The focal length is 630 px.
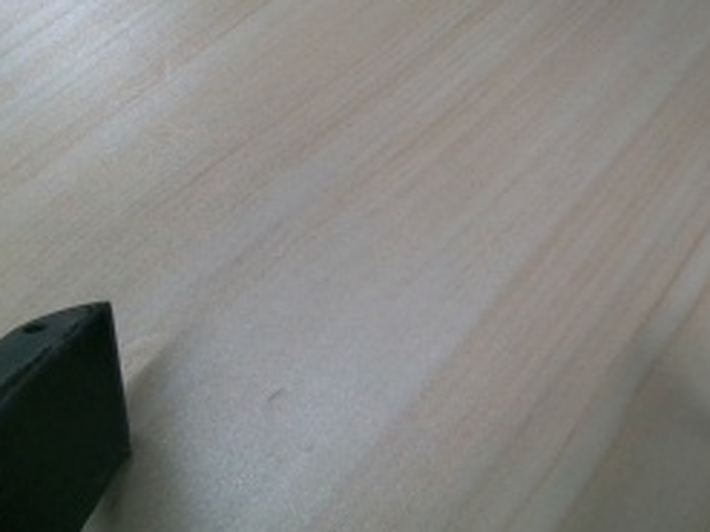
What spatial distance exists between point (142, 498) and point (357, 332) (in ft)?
0.141

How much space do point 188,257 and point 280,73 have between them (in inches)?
1.88

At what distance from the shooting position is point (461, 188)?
121 millimetres

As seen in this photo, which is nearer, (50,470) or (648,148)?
(50,470)

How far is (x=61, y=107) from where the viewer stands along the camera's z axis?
133mm

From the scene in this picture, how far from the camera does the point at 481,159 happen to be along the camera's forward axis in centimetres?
12.4

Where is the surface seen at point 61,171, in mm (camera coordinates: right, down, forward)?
(-58, -19, 125)

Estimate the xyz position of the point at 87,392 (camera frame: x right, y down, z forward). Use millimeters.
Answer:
(-32, 15, 74)

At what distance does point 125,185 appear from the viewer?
12.3cm

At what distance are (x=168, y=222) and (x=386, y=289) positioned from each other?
44 millimetres

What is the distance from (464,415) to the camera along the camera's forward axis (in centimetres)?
9.9

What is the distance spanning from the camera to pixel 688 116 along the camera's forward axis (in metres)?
0.128

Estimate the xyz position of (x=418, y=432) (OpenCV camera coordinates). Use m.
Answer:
(0.010, 0.026, 0.098)

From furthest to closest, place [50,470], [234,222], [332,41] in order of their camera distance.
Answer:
[332,41]
[234,222]
[50,470]

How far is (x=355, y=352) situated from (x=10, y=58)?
103 mm

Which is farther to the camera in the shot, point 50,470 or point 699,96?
point 699,96

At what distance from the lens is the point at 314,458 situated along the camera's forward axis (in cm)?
9.7

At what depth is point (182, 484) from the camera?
0.096 m

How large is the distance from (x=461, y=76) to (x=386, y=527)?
3.65 inches

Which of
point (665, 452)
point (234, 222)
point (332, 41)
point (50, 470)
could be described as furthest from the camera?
point (332, 41)

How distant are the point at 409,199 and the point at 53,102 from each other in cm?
7.9

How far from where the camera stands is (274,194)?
12.2cm

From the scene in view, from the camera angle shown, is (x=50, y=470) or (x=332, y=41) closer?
(x=50, y=470)
